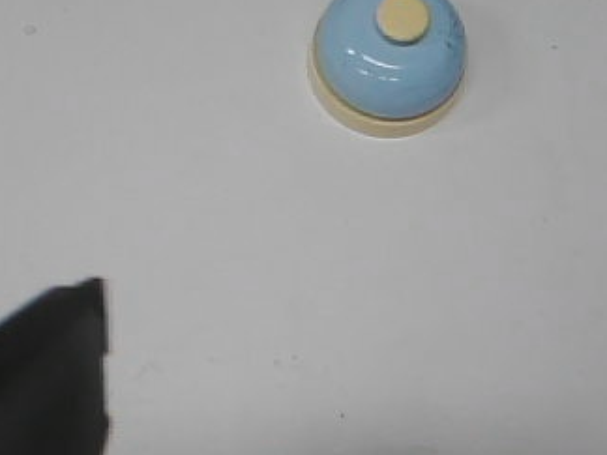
Query: What's the camera depth reading for the spot at (287, 6), in cm? Tell me briefly.
Result: Somewhere near 38 cm.
Query: From the camera, how far is the spot at (531, 32), in cm? Tell me briefly.
Result: Maybe 38 cm.
Query: From this vantage point, how far off is the spot at (143, 281), in cm? Tell me briefly.
Result: Close to 34 cm.
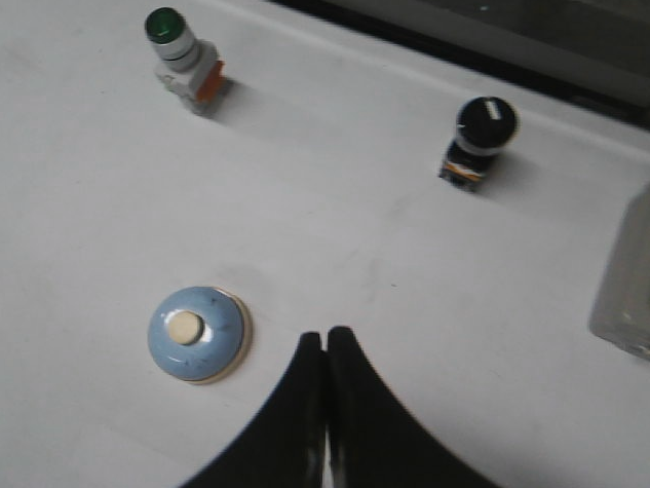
Query: What's the camera depth reading for the spot at (13, 409), in cm? Tell me briefly.
Result: Somewhere near 33 cm.
Query: From the camera, how far is the spot at (525, 68), in cm? Tell me briefly.
Result: Maybe 38 cm.
Query: From this vantage point, how far off is the spot at (279, 25), in cm? Tell me briefly.
Result: Close to 41 cm.
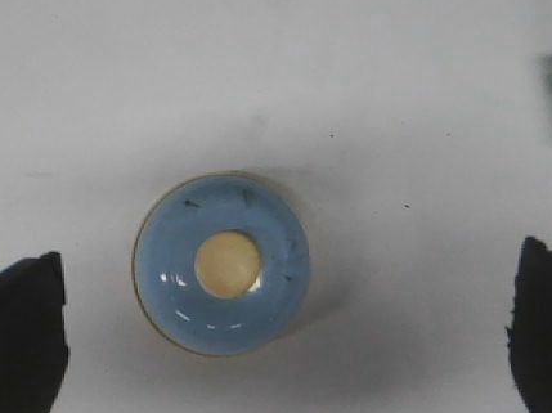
Query: What's the camera depth reading for the spot at (125, 147), in cm? Tell me briefly.
Result: Somewhere near 24 cm.
Query: From the camera, how far is the spot at (219, 144), in cm? Tell me briefly.
Result: Maybe 24 cm.
Query: From this vantage point, how far off is the spot at (21, 201), in cm? Tell me briefly.
Result: Close to 23 cm.
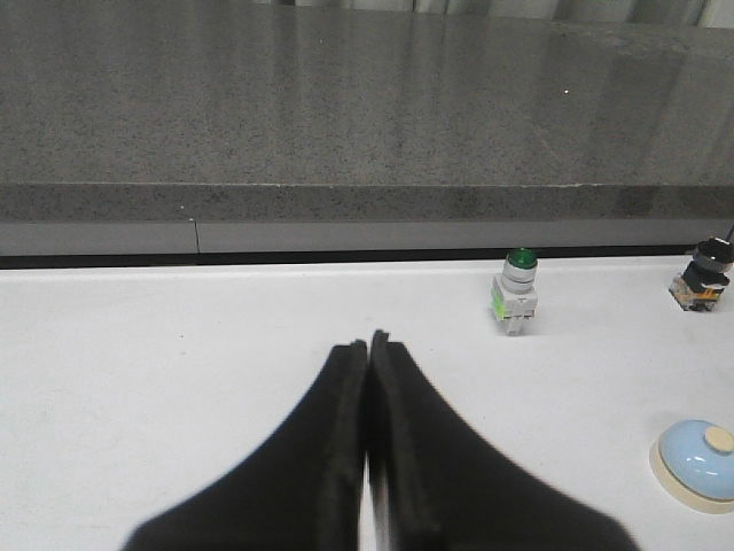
Query: What's the camera depth reading for the spot at (340, 87), in cm? Tell me briefly.
Result: Somewhere near 73 cm.
Query: From the camera, how far is the spot at (108, 234), in cm? Tell me briefly.
Result: Maybe 54 cm.
Query: From this vantage point, how far off is the spot at (87, 179), in cm? Tell me briefly.
Result: Close to 49 cm.
